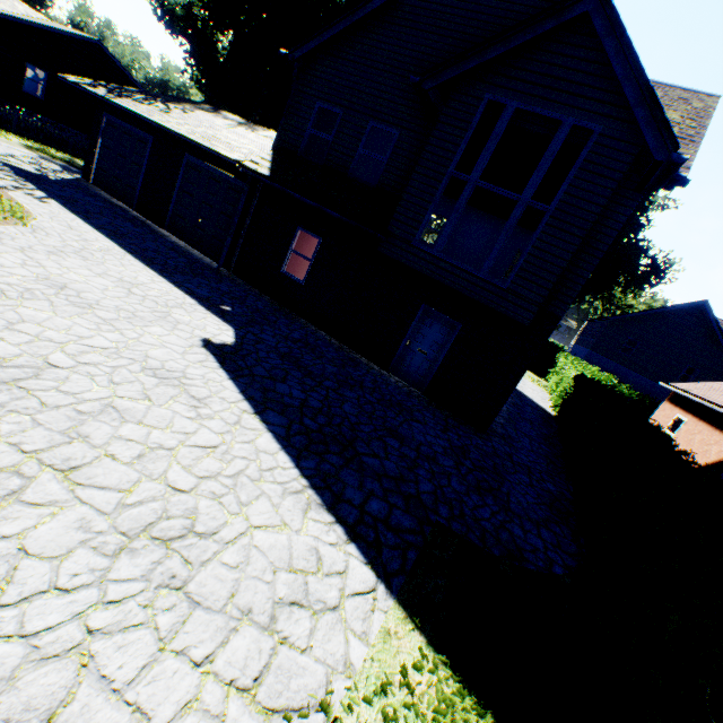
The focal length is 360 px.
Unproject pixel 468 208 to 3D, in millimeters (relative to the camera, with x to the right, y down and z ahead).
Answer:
(5560, -7973, 18828)

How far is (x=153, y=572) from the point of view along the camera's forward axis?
9.64 ft

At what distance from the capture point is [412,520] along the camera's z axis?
5055mm

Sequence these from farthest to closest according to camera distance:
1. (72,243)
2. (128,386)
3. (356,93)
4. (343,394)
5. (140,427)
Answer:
(356,93) → (72,243) → (343,394) → (128,386) → (140,427)

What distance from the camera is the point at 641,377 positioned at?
109 feet

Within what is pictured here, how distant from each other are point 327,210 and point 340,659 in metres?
9.24

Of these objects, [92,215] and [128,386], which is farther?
[92,215]

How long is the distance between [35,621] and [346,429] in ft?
15.0

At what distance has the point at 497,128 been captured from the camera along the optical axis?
7.91m

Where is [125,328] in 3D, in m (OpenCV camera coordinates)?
(-4.06, -0.57, 6.23)

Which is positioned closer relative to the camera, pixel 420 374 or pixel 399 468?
pixel 399 468

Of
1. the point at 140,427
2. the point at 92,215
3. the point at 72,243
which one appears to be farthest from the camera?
the point at 92,215

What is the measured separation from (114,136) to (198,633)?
63.7 ft

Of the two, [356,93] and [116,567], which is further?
[356,93]

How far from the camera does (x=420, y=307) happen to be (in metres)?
10.1

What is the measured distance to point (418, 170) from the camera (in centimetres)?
873

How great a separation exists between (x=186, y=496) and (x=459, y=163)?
742 inches

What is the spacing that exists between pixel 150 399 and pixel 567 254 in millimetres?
8102

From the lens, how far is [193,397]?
532cm

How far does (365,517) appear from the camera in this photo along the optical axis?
15.3 feet

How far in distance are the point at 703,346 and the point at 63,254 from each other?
4299 cm

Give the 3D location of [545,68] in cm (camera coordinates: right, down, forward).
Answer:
(378, -604, 745)

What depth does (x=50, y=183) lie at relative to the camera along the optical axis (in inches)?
507
